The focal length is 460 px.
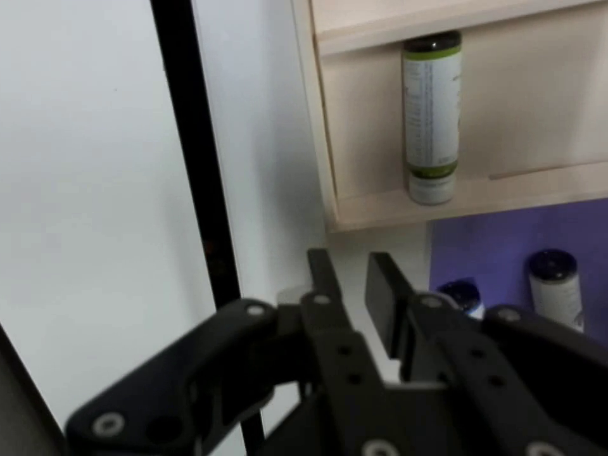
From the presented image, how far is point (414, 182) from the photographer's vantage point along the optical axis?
0.244 meters

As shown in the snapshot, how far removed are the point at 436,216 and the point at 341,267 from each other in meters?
0.067

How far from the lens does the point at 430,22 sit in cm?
20.4

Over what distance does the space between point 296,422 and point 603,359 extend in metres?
0.072

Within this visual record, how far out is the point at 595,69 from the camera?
0.745 ft

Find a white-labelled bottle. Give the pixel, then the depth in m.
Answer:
(432, 114), 0.222 m

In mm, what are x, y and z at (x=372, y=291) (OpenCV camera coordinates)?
(24, 23, 168)

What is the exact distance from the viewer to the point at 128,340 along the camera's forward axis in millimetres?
323

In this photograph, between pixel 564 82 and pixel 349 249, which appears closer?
pixel 564 82

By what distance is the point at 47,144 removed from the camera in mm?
242

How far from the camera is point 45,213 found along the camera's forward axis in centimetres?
26.5

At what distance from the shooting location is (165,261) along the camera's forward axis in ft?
0.933

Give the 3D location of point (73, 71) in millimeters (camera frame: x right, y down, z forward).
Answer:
(-114, -77, 222)

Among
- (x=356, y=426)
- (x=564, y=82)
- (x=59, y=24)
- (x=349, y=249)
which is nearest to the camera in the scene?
(x=356, y=426)

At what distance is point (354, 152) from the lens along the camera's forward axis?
24.5 centimetres

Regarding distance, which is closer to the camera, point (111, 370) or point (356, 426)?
point (356, 426)

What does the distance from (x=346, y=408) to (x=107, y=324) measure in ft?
0.912
